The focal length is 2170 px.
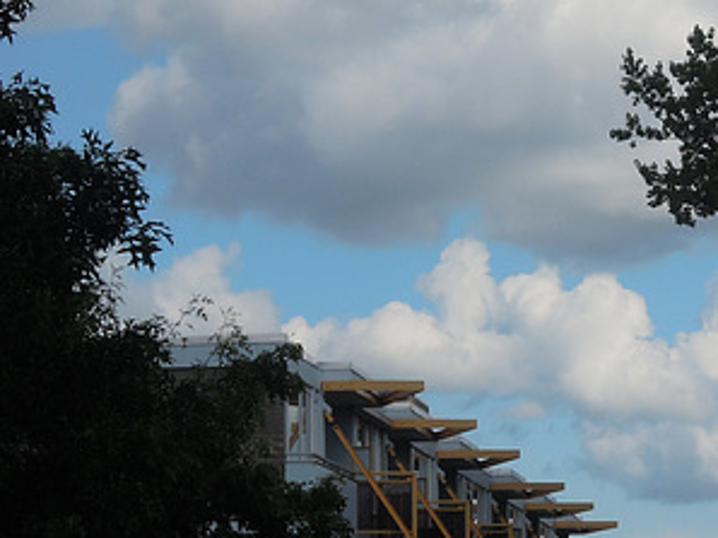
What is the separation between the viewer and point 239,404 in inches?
1125

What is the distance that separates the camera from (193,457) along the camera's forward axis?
81.9ft

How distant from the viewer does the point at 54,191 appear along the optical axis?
74.8 feet

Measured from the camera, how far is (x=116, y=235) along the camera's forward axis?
24.0 m

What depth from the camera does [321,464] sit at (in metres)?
45.3

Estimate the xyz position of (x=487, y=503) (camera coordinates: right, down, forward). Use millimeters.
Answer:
(3961, 7202, 66560)

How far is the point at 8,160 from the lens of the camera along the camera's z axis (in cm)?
2104

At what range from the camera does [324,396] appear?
160ft

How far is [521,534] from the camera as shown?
68.3 meters

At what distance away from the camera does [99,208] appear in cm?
2391

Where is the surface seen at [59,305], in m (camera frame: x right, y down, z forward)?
(-3.03, 0.37, 22.23)

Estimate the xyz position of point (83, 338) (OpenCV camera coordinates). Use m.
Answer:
(-2.95, 0.75, 23.53)
